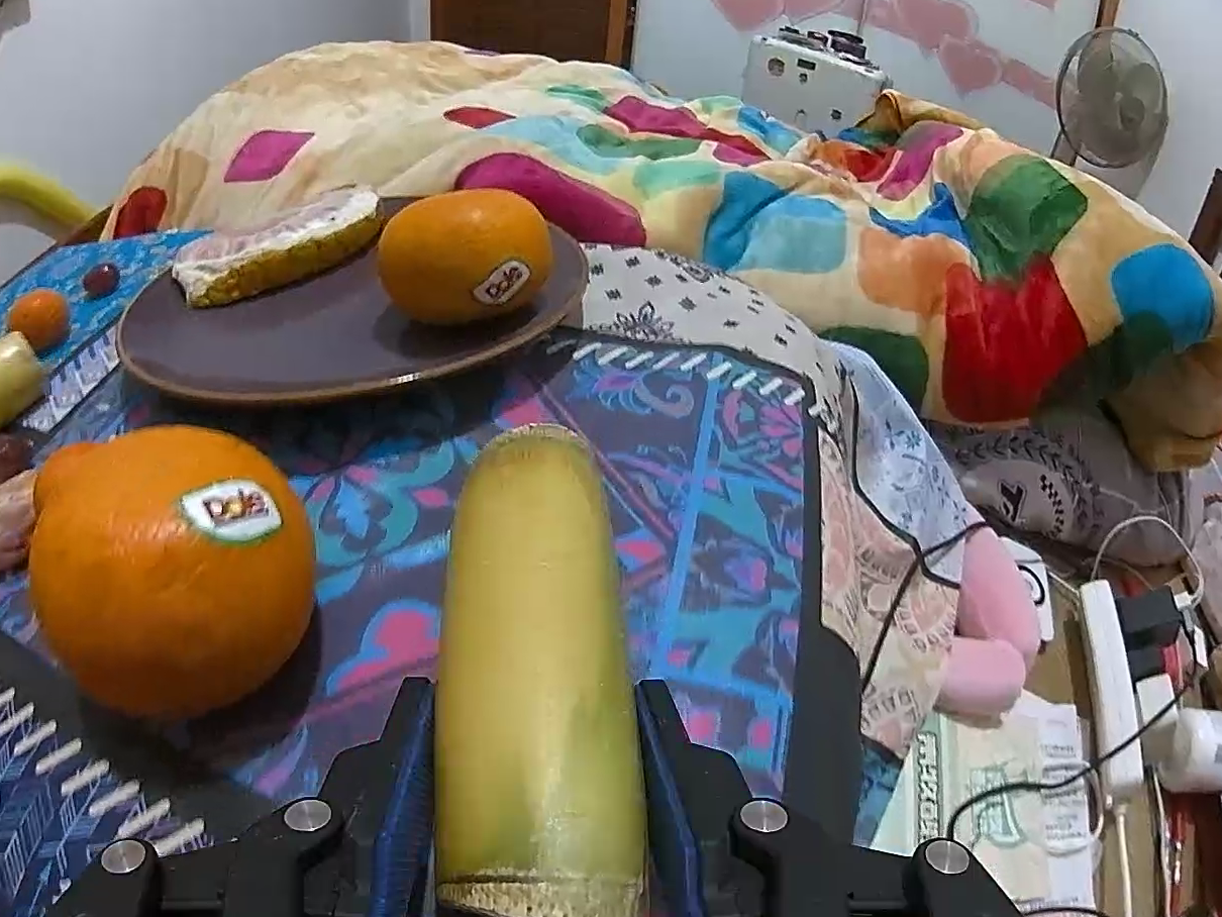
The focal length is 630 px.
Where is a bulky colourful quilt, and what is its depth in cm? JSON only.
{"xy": [1003, 285], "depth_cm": 39.2}
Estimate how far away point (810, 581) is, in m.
0.16
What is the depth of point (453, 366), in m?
0.18
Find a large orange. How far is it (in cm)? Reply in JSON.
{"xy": [173, 549], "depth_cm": 9.8}
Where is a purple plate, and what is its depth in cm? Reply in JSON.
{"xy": [330, 335], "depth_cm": 22.3}
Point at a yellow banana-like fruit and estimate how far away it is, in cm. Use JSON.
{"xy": [537, 759], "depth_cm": 8.9}
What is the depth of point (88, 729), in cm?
11.9
